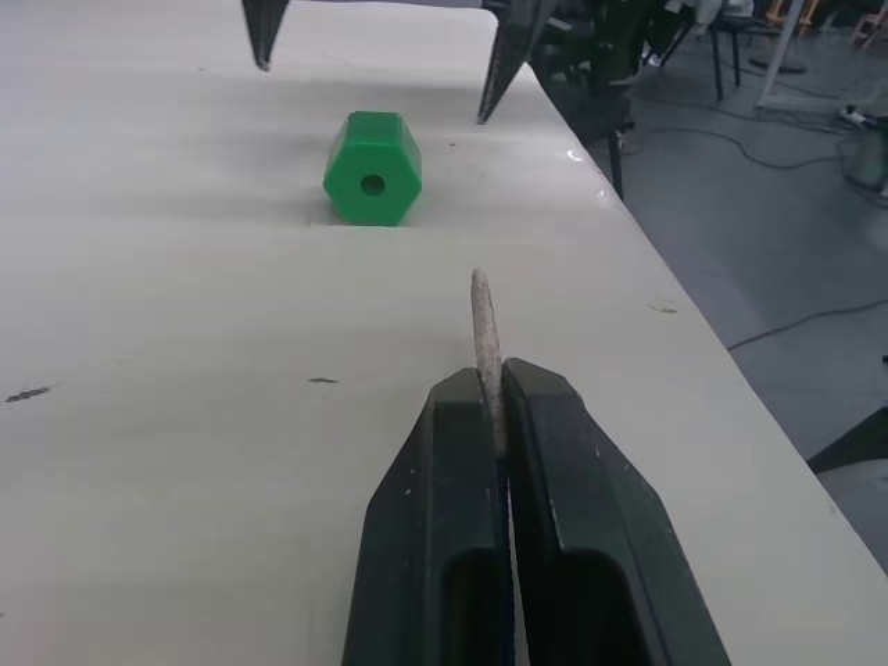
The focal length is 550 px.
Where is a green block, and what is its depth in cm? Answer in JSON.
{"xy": [375, 165], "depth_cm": 16.7}
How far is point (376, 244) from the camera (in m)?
0.17
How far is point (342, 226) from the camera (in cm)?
18.0
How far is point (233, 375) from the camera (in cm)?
12.3
